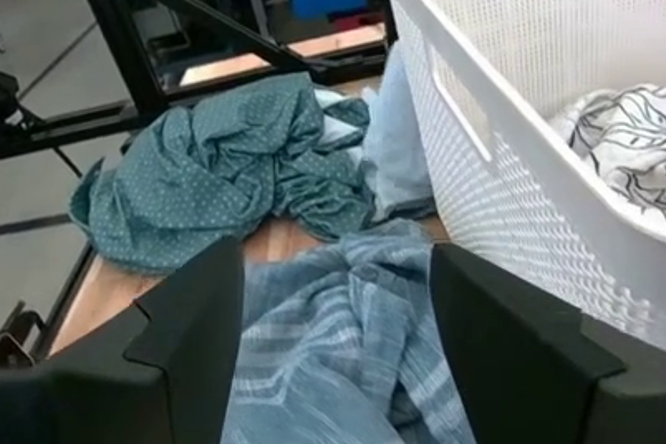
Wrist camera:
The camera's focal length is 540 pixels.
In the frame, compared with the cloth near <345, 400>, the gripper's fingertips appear higher.
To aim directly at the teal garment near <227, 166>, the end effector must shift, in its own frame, down.
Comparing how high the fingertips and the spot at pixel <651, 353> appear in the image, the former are higher.
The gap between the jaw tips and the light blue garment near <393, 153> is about 0.353 meters.
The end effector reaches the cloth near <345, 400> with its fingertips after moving 0.014 meters right, 0.129 meters down and 0.098 meters forward.
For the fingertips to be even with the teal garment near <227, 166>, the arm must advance 0.371 meters.
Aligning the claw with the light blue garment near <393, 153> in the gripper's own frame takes 0.075 meters right and 0.089 meters down.
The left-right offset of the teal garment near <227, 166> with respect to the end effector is 0.070 meters left.
